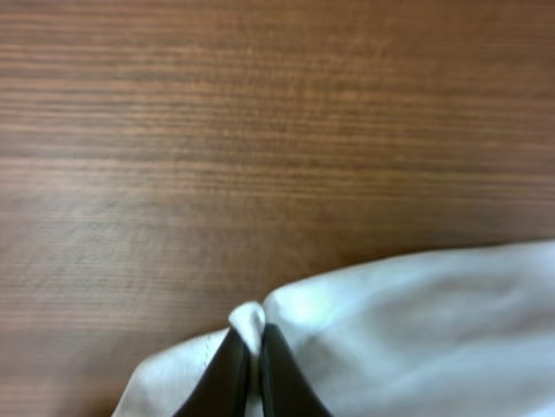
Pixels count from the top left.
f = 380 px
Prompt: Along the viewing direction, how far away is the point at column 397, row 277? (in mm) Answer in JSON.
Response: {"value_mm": 120}

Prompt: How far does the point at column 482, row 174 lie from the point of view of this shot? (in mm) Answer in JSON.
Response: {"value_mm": 130}

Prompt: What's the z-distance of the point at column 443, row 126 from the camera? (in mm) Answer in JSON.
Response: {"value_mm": 131}

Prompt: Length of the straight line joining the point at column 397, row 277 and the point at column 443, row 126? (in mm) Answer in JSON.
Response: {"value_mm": 54}

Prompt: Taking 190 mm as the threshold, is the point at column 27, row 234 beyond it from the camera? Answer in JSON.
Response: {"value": false}

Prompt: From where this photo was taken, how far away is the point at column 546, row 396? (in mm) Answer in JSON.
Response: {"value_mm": 123}

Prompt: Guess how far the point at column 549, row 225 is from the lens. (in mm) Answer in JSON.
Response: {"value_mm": 130}

